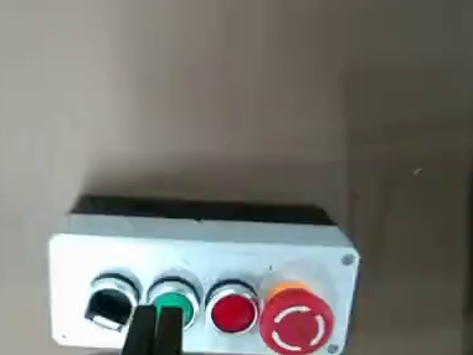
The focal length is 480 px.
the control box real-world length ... 6.6 in
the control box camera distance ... 10.4 in
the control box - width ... 3.7 in
